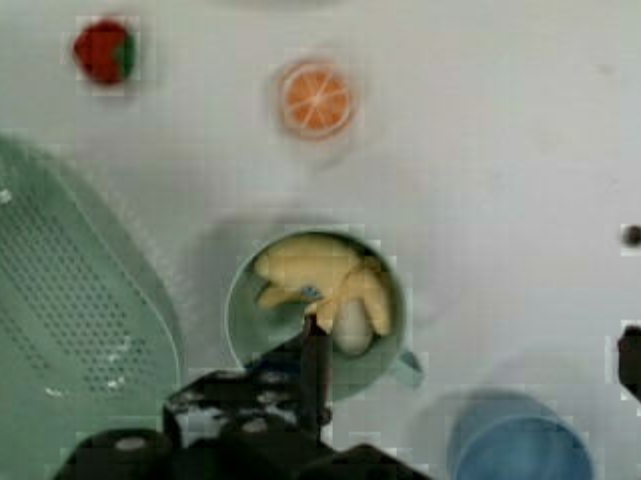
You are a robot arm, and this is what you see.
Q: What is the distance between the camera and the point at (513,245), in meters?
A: Roughly 0.46 m.
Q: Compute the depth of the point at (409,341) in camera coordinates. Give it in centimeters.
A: 46 cm or so.
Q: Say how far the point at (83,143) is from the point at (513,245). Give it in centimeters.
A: I get 34 cm.
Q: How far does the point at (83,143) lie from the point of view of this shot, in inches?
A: Maybe 19 in.
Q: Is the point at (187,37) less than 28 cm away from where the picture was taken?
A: No.
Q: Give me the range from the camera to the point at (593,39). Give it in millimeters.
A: Somewhere near 459 mm.
